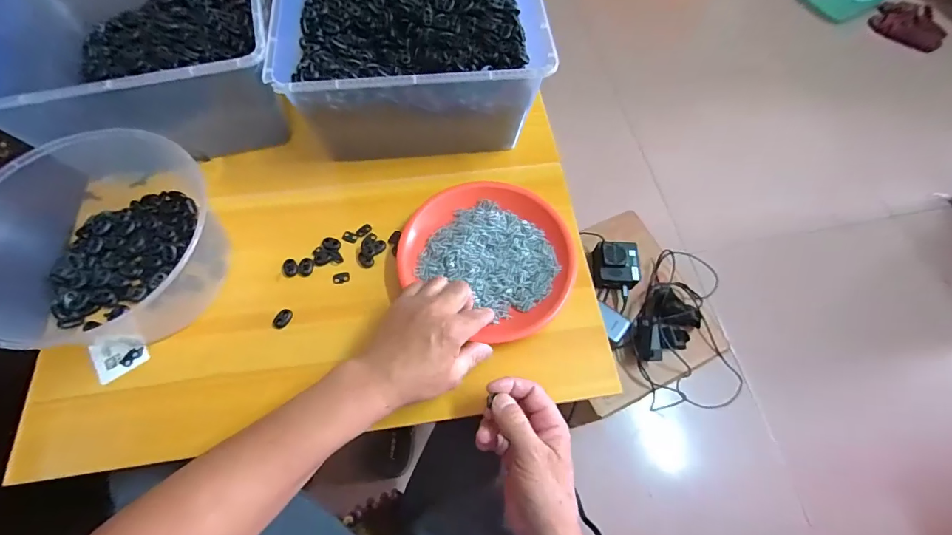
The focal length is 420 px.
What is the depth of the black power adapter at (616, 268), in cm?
77.2
